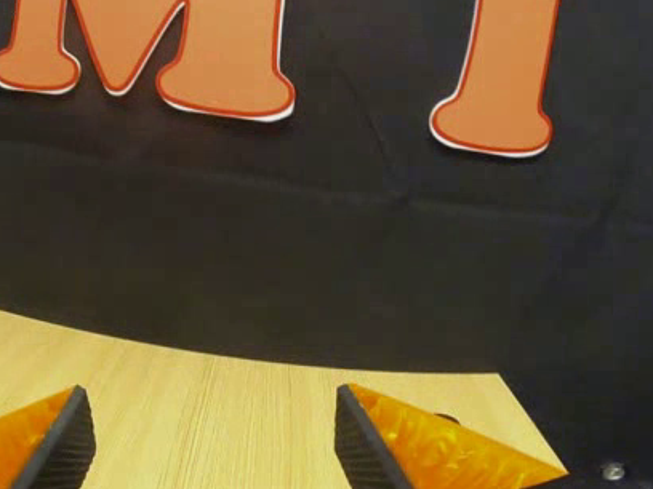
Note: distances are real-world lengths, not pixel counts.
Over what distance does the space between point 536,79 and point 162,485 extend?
620mm

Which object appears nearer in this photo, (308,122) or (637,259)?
(308,122)

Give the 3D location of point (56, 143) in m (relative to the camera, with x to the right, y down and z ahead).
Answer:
(-0.309, -0.128, 0.521)

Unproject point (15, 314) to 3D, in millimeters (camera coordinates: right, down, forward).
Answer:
(-439, 132, 640)

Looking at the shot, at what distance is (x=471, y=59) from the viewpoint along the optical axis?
1.673 ft

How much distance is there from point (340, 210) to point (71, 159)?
319mm

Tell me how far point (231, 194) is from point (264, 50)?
0.607 ft

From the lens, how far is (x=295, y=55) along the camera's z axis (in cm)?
49.5

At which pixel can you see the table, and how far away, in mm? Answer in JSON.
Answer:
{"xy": [204, 441], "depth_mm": 513}

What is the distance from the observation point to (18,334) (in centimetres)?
59.7

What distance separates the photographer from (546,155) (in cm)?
56.9

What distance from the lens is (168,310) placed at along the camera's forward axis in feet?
2.094

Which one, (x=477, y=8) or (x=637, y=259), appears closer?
(x=477, y=8)

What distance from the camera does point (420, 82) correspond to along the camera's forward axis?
0.518 meters

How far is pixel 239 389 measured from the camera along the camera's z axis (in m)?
0.620

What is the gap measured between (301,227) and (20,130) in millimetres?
360

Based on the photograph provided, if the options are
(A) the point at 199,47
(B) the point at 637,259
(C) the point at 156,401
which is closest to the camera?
(A) the point at 199,47

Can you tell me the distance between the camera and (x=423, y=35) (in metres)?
0.495
